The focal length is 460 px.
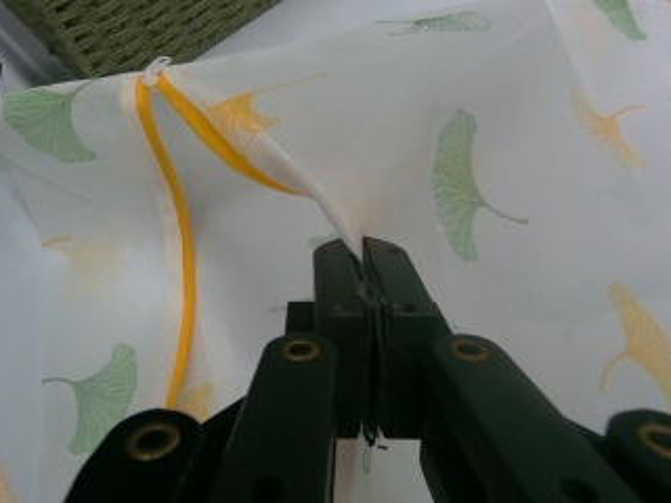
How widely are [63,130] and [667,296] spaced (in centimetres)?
32.1

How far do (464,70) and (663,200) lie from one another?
138 mm

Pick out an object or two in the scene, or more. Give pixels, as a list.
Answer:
- fabric [336, 214]
- orange band [187, 273]

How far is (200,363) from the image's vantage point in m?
0.234

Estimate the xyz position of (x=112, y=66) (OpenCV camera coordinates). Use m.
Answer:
(-0.158, -0.131, 0.314)

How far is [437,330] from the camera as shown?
0.080 meters

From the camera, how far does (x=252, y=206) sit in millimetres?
273

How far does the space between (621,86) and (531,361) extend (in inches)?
7.74

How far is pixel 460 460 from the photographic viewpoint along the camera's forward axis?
0.065 meters

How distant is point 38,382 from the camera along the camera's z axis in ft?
0.771

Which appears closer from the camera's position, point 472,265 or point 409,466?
point 409,466

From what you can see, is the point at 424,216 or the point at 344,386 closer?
the point at 344,386

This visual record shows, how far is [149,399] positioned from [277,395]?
19.4 cm

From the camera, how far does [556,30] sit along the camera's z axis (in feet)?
1.044

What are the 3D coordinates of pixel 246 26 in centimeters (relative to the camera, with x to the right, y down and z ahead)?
(-7.1, -17.9, 35.8)

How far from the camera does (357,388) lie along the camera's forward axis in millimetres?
80

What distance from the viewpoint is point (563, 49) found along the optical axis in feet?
1.035

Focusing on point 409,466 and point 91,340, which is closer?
point 409,466
